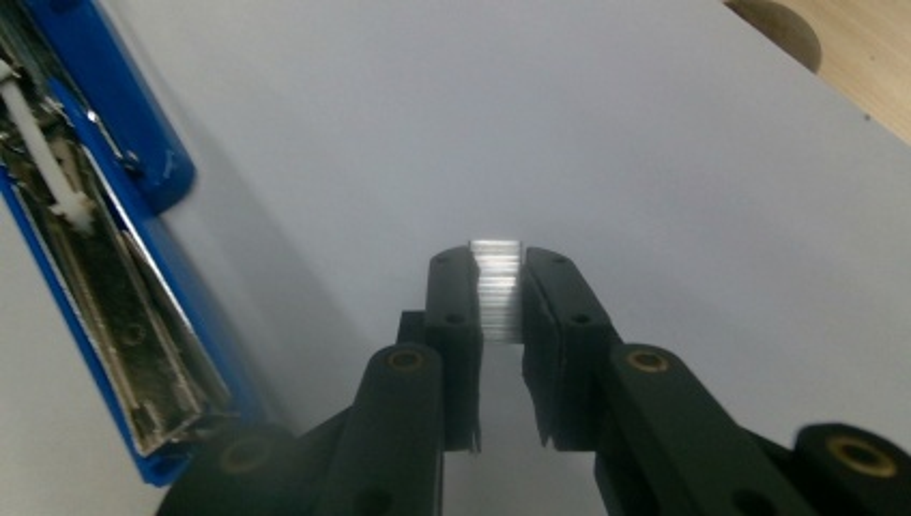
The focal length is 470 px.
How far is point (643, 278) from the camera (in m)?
0.141
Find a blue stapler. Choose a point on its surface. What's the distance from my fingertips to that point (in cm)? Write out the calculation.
Where the fingertips would meet: pixel (491, 284), depth ≈ 11.2 cm
Blue stapler: pixel (95, 166), depth ≈ 12.1 cm
Ahead = object depth - fingertip depth = 12.1 - 11.2 = 0.9 cm
Right of the fingertips ≈ -10.2 cm
Down from the fingertips ≈ -3.0 cm
Straight-line distance = √(ahead² + right² + down²) = √(0.9² + (-10.2)² + (-3.0)²) = 10.7 cm
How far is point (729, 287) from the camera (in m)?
0.140
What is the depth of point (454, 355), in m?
0.074
